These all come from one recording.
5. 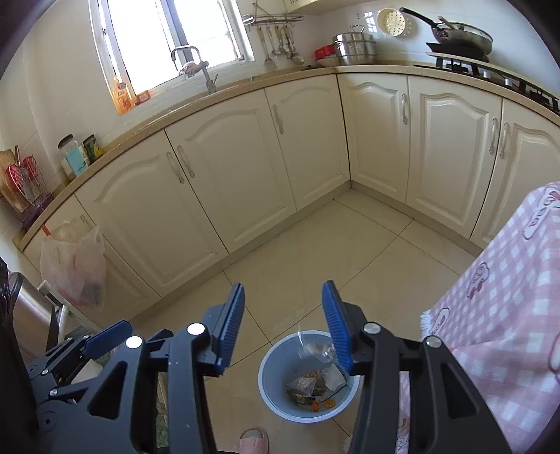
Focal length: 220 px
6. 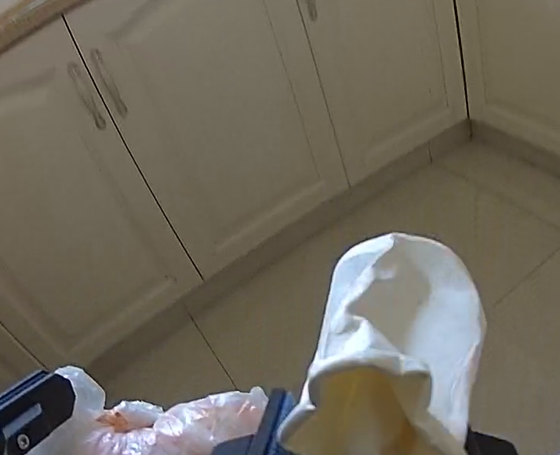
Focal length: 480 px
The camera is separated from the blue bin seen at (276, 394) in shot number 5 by 46.8 cm.
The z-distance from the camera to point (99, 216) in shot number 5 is 60.6 cm.
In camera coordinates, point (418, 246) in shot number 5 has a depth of 89.7 cm.
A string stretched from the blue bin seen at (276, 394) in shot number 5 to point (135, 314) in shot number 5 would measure 86.2 cm.
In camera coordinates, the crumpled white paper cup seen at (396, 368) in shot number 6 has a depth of 7.9 cm.
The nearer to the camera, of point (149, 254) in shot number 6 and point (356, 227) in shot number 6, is point (149, 254) in shot number 6.
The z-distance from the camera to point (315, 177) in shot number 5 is 113.5 cm.
